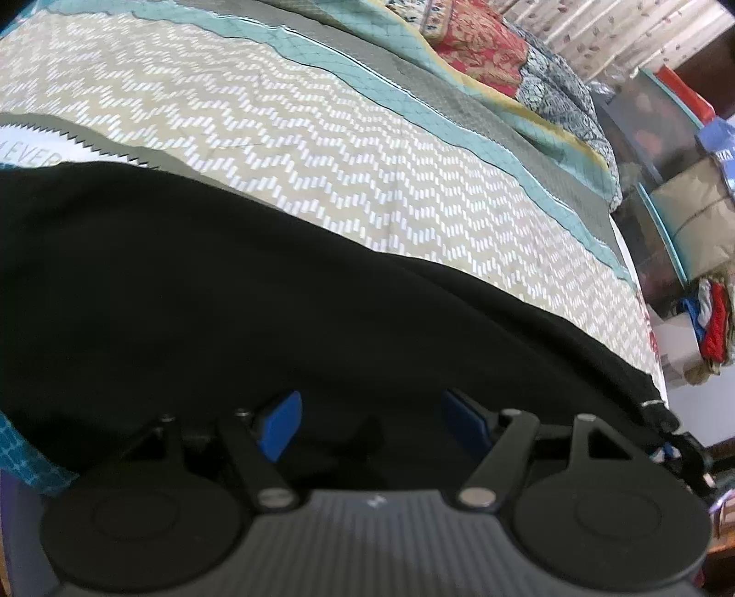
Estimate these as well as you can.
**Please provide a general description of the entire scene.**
A large black piece of fabric is spread over a bed whose cover has a white and beige zigzag pattern with grey and light blue bands. A dark two-fingered gripper with blue pieces on its inner sides extends into the lower part of the view. In the background at the upper right are patterned fabrics, a light curtain, and storage containers with assorted items.

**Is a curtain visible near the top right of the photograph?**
Yes, a patterned curtain is visible.

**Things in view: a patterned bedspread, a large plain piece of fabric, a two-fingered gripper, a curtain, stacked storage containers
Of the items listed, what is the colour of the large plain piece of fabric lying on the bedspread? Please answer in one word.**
Black

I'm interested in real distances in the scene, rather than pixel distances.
**Can you estimate how far the spot at (557, 114) is from the spot at (331, 160)?**
Approximately 0.69 m

**From the camera, how far is the zigzag bedspread seen at (322, 152)?**
Approximately 0.30 m

